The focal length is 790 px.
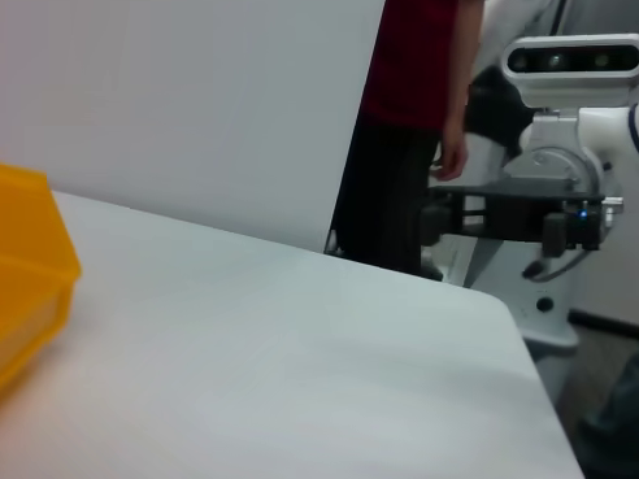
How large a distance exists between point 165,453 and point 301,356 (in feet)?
0.577

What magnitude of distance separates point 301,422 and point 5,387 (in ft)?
0.613

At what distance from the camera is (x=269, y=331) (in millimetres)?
640

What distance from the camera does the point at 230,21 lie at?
2.639 feet

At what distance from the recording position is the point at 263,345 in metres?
0.612

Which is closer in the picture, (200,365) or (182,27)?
(200,365)

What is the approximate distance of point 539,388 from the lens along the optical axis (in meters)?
0.659

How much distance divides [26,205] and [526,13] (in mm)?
1611

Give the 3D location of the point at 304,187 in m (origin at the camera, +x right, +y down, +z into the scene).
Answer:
(-0.016, -0.057, 0.859)

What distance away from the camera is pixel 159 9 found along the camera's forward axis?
2.628 feet

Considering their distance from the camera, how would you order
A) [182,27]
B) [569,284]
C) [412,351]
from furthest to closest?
[569,284] > [182,27] > [412,351]

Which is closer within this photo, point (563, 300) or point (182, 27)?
point (182, 27)

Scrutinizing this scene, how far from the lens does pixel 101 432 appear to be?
1.508 feet

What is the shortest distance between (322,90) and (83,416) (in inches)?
18.27

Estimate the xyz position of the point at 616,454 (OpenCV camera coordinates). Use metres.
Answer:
(0.567, 0.414, 1.558)

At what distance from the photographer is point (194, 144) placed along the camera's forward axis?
84.2 cm

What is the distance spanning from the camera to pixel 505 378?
26.09 inches

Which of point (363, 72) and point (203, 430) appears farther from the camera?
point (363, 72)

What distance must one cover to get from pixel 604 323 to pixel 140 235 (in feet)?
8.922

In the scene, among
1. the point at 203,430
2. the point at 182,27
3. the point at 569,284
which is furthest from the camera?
the point at 569,284

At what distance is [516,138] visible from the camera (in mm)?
2028

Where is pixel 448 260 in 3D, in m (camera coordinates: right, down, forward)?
(0.389, 0.063, 2.408)

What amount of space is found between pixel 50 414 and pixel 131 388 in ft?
0.197
